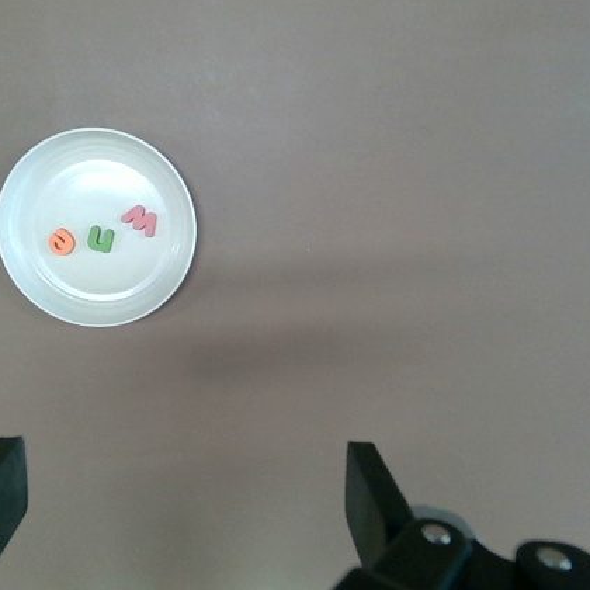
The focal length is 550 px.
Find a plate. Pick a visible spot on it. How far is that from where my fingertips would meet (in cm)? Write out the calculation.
Where the fingertips would meet: pixel (191, 452), depth: about 16.4 cm
Plate: pixel (97, 228), depth: about 55.3 cm
Forward = object depth - fingertip depth = 55.3 - 16.4 = 38.9 cm
Right of the fingertips: about -12.1 cm
Down from the fingertips: about -8.7 cm
Distance = sqrt(forward^2 + right^2 + down^2) = sqrt(38.9^2 + (-12.1)^2 + (-8.7)^2) = 41.7 cm
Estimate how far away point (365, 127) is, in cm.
54.2
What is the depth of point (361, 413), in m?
0.582
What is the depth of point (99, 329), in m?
0.574
